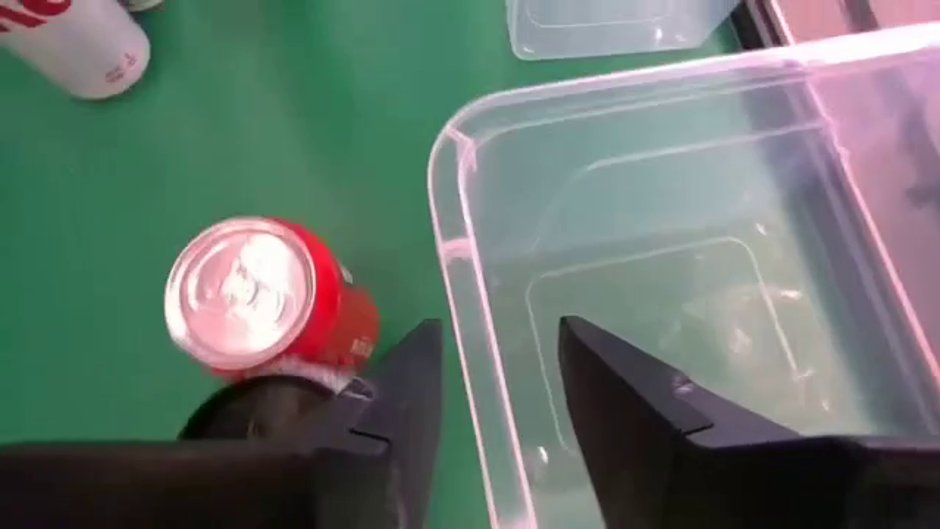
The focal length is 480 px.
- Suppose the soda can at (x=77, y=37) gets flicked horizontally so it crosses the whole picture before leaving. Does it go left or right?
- right
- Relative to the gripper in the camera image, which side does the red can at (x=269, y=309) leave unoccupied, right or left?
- right
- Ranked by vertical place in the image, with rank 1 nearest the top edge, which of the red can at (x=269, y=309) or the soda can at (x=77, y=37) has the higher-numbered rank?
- the red can
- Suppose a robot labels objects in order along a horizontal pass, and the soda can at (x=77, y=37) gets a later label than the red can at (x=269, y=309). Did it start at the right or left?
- right
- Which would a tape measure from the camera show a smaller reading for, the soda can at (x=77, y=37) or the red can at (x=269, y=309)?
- the red can
